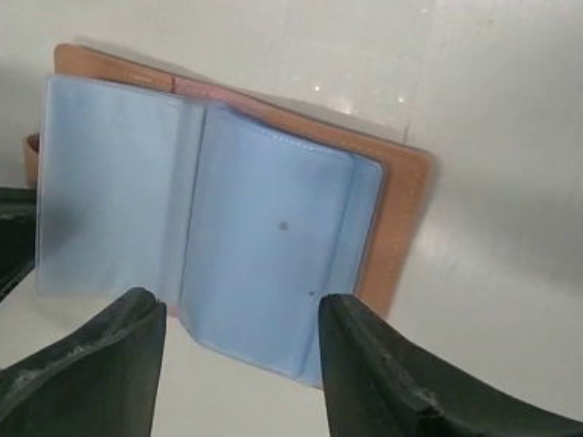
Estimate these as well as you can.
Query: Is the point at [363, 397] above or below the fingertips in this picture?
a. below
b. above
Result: a. below
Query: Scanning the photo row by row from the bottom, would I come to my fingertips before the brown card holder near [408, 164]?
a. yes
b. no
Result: a. yes
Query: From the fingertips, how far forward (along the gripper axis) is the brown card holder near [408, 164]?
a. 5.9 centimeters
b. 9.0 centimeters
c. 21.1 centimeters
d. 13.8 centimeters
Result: a. 5.9 centimeters
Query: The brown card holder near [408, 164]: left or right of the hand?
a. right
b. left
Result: a. right
